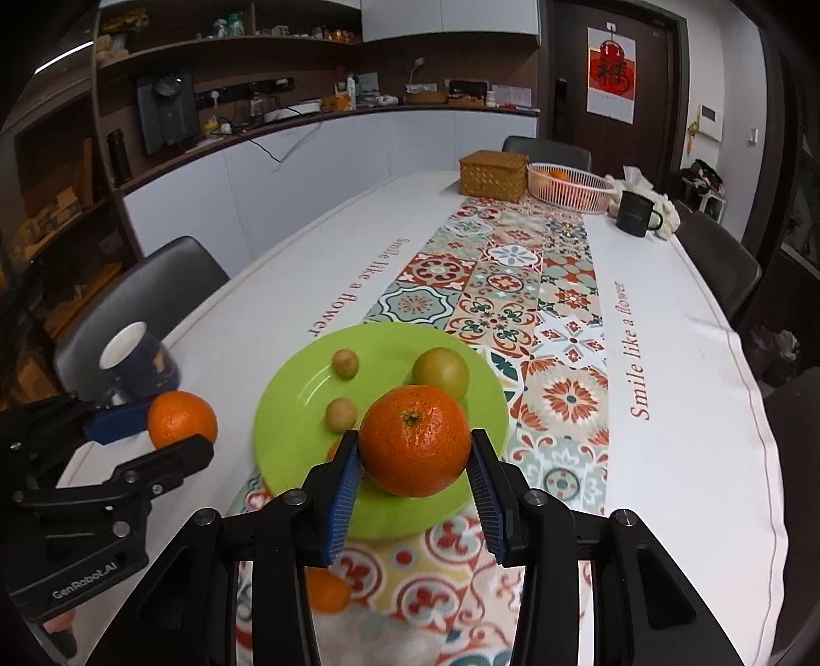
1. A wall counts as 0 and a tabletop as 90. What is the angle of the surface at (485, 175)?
0 degrees.
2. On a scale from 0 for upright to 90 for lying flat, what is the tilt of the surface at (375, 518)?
76 degrees.
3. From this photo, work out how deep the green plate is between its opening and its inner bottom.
0.6 inches.
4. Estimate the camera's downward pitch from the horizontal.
41 degrees.
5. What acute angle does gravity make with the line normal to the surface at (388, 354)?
20 degrees.
